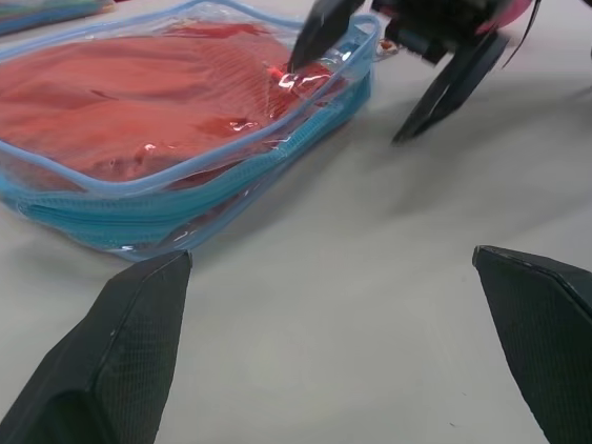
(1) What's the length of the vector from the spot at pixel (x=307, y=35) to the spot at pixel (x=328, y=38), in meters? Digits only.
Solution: 0.012
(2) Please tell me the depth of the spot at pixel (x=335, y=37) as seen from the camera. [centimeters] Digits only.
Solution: 21.5
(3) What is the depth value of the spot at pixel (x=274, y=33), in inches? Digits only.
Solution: 11.8
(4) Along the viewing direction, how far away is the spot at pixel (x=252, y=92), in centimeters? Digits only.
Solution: 23.6
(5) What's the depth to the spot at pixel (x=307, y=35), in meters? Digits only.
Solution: 0.208
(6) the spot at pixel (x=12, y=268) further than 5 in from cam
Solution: Yes.
